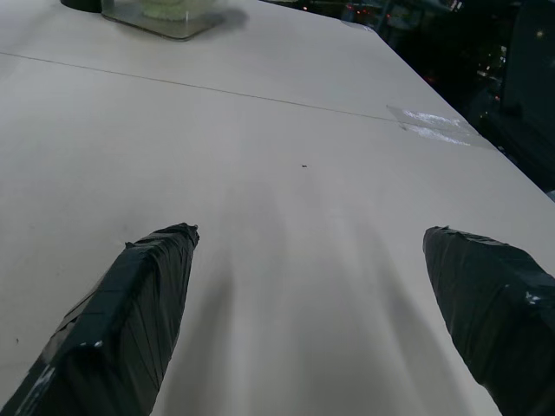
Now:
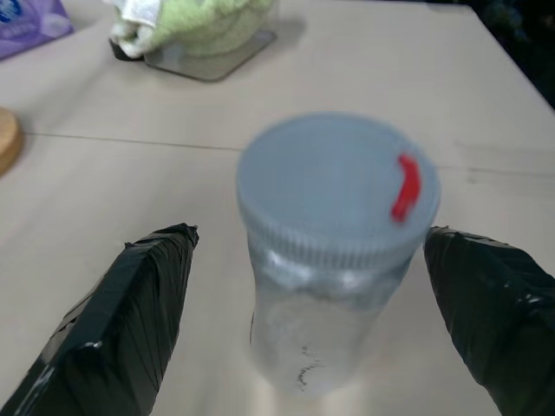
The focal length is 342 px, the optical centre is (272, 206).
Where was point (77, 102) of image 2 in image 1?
[29, 32]
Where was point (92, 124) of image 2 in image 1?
[55, 52]
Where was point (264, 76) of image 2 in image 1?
[221, 44]
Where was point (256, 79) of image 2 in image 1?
[215, 45]
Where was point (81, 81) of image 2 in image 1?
[27, 17]
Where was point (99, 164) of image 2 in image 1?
[76, 83]
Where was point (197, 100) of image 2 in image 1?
[164, 51]
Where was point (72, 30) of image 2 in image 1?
out of view
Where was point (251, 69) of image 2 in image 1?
[209, 38]
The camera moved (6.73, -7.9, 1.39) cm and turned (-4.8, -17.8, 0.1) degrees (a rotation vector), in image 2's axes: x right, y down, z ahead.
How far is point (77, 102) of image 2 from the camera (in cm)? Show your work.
Match in image 1: (29, 32)
Lens distortion: small
Corrected for the turn = (29, 32) rotated by (4.8, 17.8, -0.1) degrees = (157, 24)
Shift in x = 157 - 77 = 80 px
Pixels from centre = 157 - 272 = -115 px
Depth = (focal length * move right - pixels from centre * move ahead) / shift = (342 * 6.73 - (-115) * 1.39) / 80 = (2301.66 - (-159.85)) / 80 = 2461.51 / 80 = 30.8 cm
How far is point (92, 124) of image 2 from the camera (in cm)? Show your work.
Match in image 1: (55, 52)
Lens distortion: small
Corrected for the turn = (55, 52) rotated by (4.8, 17.8, -0.1) degrees = (178, 39)
Shift in x = 178 - 92 = 86 px
Pixels from centre = 178 - 272 = -94 px
Depth = (focal length * move right - pixels from centre * move ahead) / shift = (342 * 6.73 - (-94) * 1.39) / 86 = (2301.66 - (-130.66)) / 86 = 2432.32 / 86 = 28.3 cm
